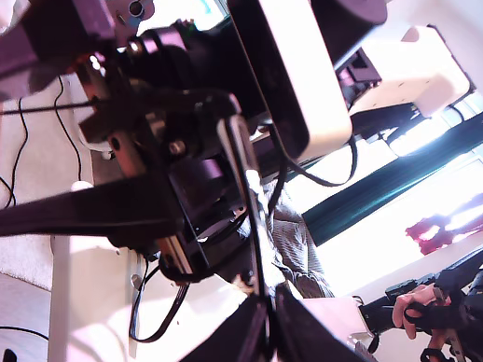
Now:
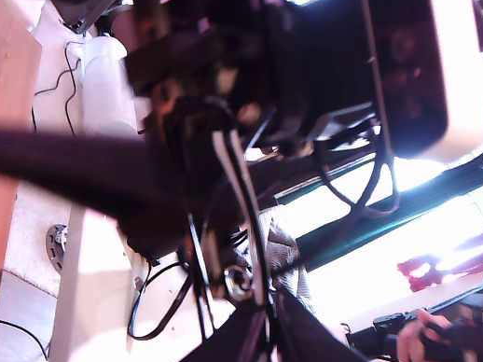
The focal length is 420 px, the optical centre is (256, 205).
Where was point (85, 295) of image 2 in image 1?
[79, 300]
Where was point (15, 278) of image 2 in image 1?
[24, 284]
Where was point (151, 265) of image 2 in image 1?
[148, 260]
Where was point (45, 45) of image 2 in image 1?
hidden
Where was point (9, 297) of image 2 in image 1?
[21, 303]
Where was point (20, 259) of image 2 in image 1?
[27, 264]
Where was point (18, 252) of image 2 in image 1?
[23, 258]
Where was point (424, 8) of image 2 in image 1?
moved
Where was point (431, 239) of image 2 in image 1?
[437, 200]
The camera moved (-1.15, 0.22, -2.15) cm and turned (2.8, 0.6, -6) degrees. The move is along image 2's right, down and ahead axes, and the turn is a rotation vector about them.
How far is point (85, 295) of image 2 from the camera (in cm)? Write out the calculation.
Same point in image 1: (79, 300)
Lens distortion: small
Without the rotation = (79, 300) rotated by (-2.8, -0.6, 6) degrees = (62, 303)
Disparity in x = 62 − 85 = -23 px
Pixels from centre = 62 − 256 = -194 px
Depth = (focal length × move right − pixels from centre × move ahead) ÷ disparity = (420 × (-1.15) − (-194) × (-2.15)) ÷ (-23) = (-483 − 417.1) ÷ (-23) = -900.1 ÷ (-23) = 39.1 cm
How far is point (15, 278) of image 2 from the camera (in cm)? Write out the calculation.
Same point in image 1: (24, 284)
Lens distortion: small
Without the rotation = (24, 284) rotated by (-2.8, -0.6, 6) degrees = (8, 281)
Disparity in x = 8 − 15 = -7 px, too small to triangulate
Estimated depth ≈ 133.3 cm
